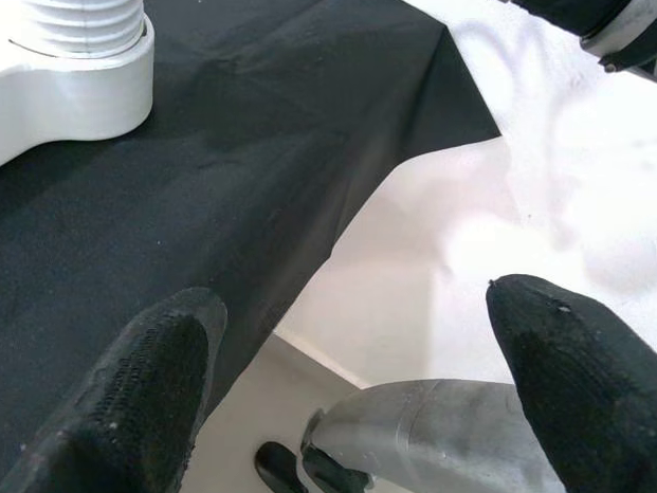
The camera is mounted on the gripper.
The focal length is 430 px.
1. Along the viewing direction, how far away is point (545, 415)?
roughly 78mm
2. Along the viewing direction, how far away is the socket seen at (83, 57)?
roughly 207mm
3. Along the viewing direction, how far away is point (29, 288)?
roughly 192mm
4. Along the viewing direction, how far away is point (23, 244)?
roughly 202mm
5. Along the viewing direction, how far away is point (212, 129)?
roughly 282mm
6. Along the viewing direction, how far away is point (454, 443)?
roughly 346mm
